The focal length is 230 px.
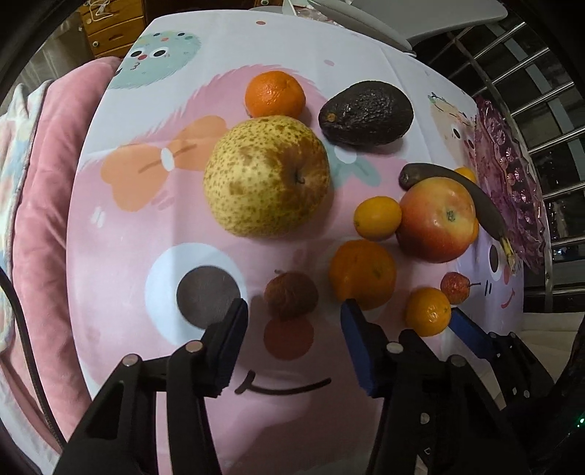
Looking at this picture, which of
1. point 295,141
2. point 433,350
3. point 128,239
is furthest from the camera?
point 433,350

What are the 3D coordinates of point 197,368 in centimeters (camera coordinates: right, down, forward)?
(-3.4, 4.4, 6.9)

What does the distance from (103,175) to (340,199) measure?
183 millimetres

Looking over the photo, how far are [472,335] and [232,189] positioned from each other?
19.1 centimetres

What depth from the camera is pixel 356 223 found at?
0.492 ft

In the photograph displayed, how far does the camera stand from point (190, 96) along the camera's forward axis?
0.14m

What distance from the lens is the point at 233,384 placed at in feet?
0.42

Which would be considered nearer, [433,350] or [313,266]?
[313,266]

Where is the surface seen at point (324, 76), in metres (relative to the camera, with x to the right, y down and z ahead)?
(0.034, -0.175, 0.179)

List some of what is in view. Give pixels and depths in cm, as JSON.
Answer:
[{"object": "cartoon-printed tablecloth", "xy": [121, 234], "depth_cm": 11.9}, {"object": "larger orange", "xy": [361, 274], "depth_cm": 12.4}, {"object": "brown lychee", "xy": [290, 295], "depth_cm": 12.3}, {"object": "avocado", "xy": [365, 111], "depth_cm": 13.1}, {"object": "russet pear", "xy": [266, 175], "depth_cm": 9.0}]

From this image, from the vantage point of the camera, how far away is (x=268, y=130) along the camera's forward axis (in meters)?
0.09

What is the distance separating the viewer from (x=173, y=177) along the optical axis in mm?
132

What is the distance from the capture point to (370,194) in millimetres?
171

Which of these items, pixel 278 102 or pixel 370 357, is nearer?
pixel 370 357

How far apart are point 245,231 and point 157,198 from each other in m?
0.07

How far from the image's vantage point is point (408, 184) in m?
0.17

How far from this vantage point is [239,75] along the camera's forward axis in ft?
0.51

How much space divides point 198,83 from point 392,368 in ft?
0.77
